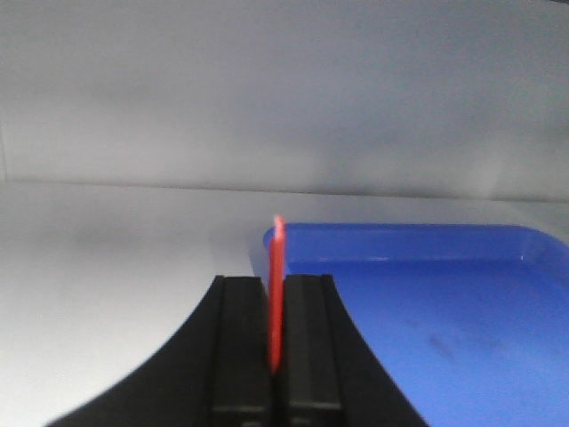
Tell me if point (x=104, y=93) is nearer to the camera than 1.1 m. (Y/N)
Y.
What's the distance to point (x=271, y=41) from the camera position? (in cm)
49.2 cm.
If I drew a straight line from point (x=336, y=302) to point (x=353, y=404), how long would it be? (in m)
0.031 m.
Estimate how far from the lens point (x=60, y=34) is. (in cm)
44.6 cm.
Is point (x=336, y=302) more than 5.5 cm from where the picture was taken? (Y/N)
Y.
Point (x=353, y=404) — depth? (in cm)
6.9 cm.
